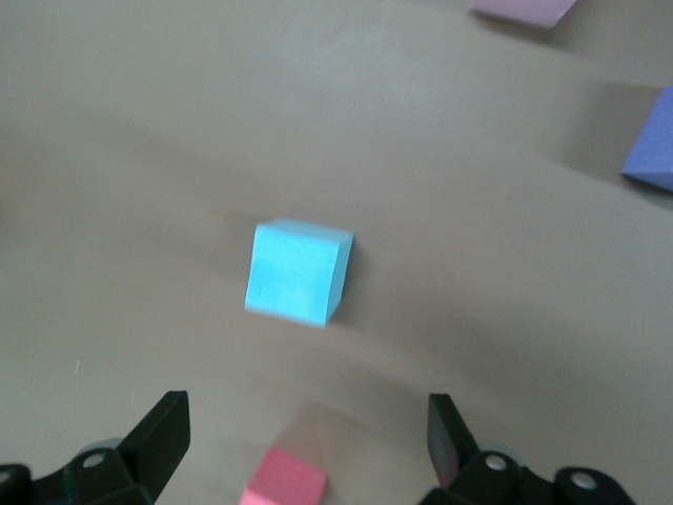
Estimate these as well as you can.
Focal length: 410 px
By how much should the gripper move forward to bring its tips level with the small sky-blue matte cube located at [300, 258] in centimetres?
approx. 12.2 cm
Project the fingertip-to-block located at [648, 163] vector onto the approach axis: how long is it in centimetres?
approx. 9.6 cm
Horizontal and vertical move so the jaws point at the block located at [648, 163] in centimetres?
right by 20.3 cm, up by 10.5 cm
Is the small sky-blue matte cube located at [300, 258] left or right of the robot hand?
left
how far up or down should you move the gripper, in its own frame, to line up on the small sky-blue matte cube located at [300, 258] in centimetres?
up by 4.3 cm
